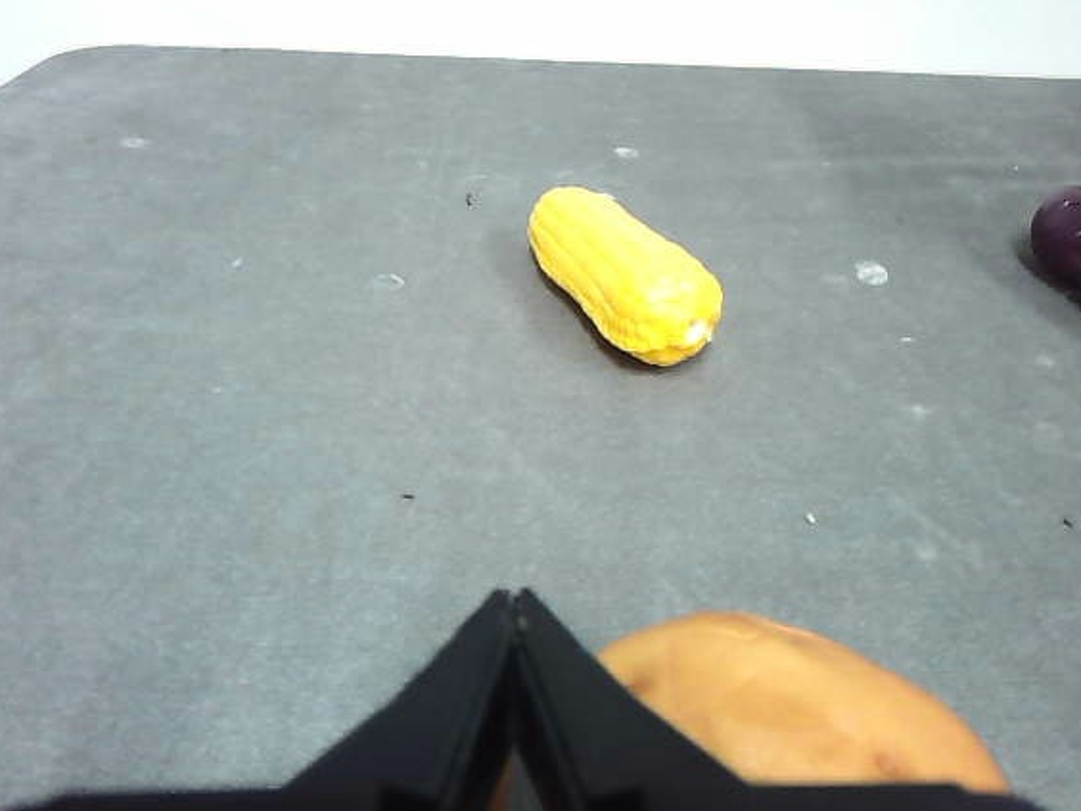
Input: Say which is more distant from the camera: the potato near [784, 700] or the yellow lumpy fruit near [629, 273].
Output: The yellow lumpy fruit lies farther out.
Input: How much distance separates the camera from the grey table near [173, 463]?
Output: Roughly 30.0 cm from the viewpoint.
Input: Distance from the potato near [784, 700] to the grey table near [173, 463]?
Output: Looks like 22.9 cm.
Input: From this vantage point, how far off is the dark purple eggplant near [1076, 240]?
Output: That's 39.6 cm.
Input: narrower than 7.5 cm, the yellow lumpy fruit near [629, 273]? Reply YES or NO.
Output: YES
